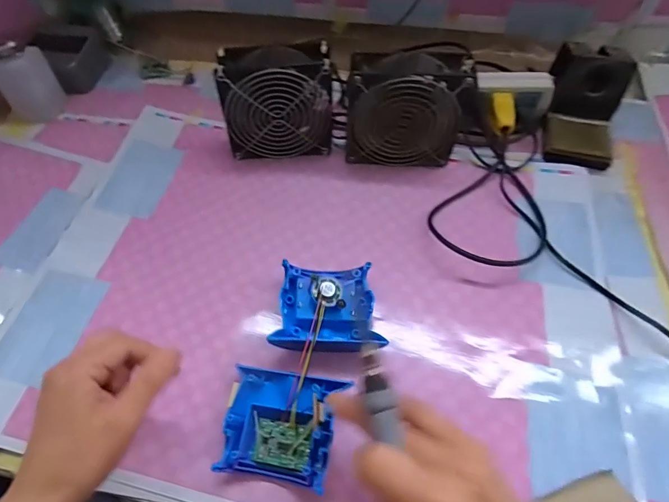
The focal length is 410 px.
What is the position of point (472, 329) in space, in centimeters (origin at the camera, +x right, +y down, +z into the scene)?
(12.3, 7.1, 38.6)

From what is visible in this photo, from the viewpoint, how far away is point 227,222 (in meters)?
0.45

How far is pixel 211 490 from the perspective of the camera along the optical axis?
304 millimetres

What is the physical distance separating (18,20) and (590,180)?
2.491 ft

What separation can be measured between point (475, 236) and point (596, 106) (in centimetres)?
23.3

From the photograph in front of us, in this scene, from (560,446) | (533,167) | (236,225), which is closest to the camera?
(560,446)

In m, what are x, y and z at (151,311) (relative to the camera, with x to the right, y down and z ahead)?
(-0.174, 0.058, 0.379)

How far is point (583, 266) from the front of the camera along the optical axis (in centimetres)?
42.1

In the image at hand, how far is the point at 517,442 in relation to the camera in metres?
0.33

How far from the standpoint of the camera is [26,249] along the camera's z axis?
413mm

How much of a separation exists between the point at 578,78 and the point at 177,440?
0.56 metres

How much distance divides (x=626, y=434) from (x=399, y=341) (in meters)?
0.18

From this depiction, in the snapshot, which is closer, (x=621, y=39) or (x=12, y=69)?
(x=12, y=69)

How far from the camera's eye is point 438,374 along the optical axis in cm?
35.6

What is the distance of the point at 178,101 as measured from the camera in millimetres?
564

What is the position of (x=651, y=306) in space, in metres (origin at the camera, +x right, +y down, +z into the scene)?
(0.283, 0.050, 0.396)

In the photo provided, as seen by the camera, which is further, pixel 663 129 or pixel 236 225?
pixel 663 129

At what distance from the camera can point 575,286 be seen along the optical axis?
411 mm

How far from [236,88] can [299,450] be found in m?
0.34

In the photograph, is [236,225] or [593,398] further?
[236,225]

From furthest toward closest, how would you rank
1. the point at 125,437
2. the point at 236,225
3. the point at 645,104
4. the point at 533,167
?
the point at 645,104
the point at 533,167
the point at 236,225
the point at 125,437

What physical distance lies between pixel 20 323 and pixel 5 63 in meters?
0.34

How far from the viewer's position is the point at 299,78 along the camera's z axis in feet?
1.37
